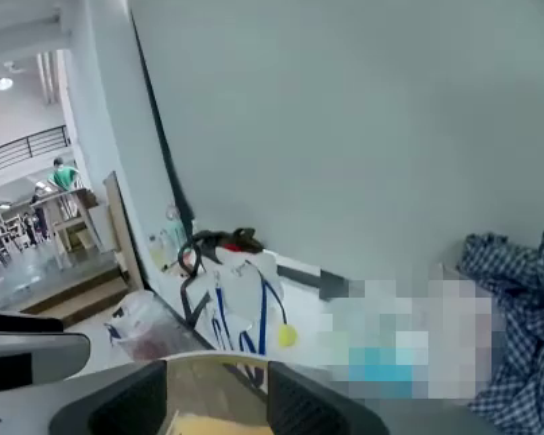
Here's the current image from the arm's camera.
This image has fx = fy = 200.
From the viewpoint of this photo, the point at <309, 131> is 503 millimetres away.
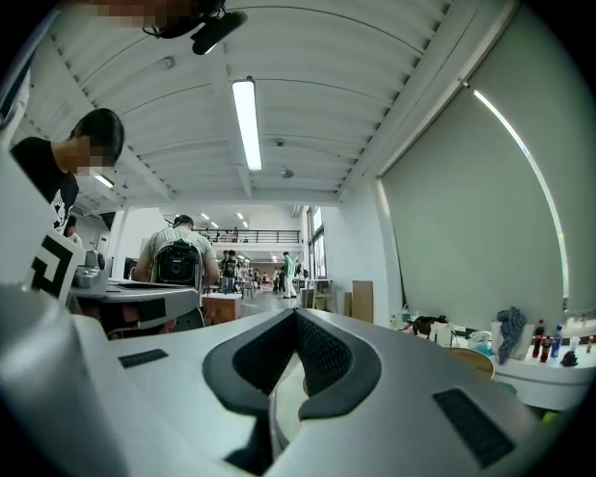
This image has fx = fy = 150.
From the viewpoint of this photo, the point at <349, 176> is 2475 millimetres away.
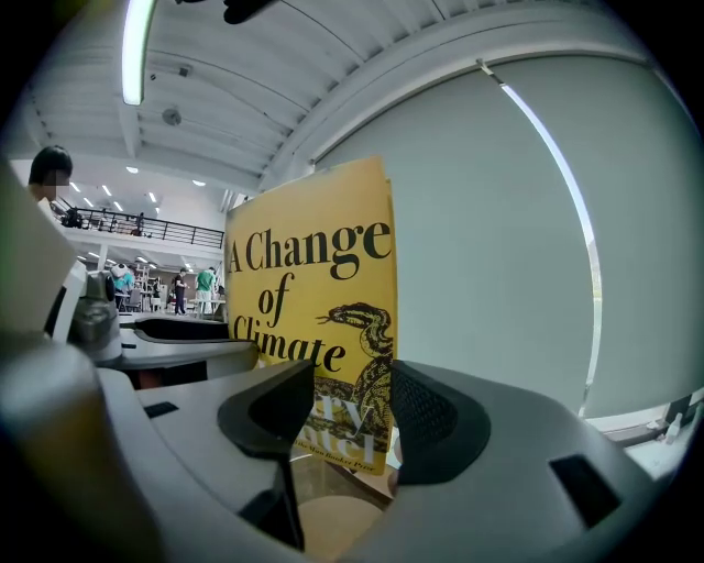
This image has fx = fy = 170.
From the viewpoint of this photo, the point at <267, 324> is 116 millimetres away.
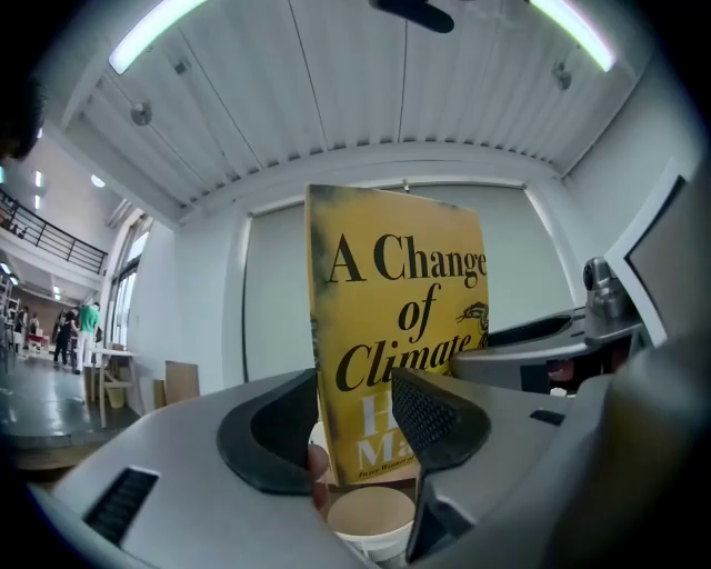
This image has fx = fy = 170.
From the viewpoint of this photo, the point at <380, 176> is 1475 millimetres away.
